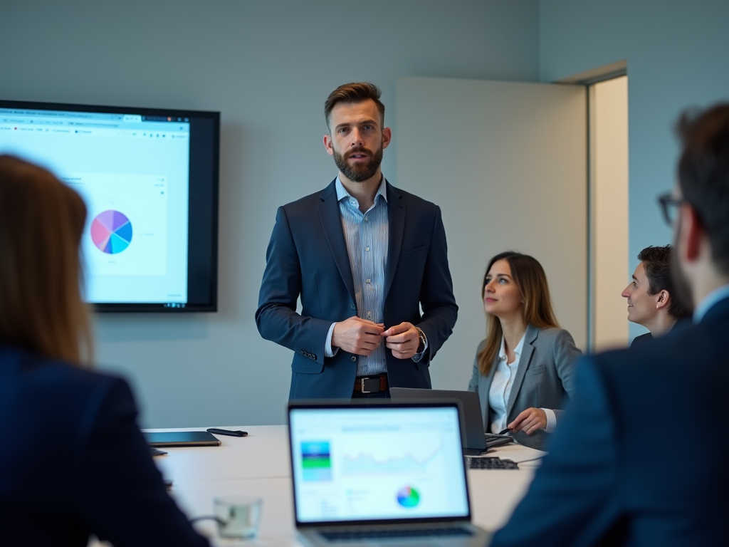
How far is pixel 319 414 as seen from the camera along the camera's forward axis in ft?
5.01

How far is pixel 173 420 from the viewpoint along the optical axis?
4.15 m

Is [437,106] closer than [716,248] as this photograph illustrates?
No

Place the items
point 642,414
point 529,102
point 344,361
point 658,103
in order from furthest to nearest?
point 529,102 > point 658,103 > point 344,361 > point 642,414

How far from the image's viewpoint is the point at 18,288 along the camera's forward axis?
1.08m

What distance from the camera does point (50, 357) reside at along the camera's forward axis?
1.10 meters

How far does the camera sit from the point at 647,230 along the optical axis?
3.95 meters

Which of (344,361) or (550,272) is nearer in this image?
(344,361)

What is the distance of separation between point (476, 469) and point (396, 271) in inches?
37.6

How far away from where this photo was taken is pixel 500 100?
4.55 m

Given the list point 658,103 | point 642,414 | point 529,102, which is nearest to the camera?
point 642,414

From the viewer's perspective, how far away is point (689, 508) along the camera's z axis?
919 millimetres

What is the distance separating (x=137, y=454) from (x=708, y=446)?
0.74 metres

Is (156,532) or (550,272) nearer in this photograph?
(156,532)

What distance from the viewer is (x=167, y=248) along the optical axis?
406 centimetres

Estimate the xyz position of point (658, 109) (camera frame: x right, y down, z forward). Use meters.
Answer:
(1.48, -0.83, 3.89)

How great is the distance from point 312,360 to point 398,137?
2.05m

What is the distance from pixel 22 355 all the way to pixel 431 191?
351 cm

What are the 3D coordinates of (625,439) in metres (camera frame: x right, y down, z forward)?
(0.31, 0.20, 0.93)

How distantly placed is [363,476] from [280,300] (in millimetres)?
1388

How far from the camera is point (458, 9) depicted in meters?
4.62

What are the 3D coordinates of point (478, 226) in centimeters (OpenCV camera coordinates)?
(67, -28, 450)

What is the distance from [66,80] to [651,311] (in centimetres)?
309
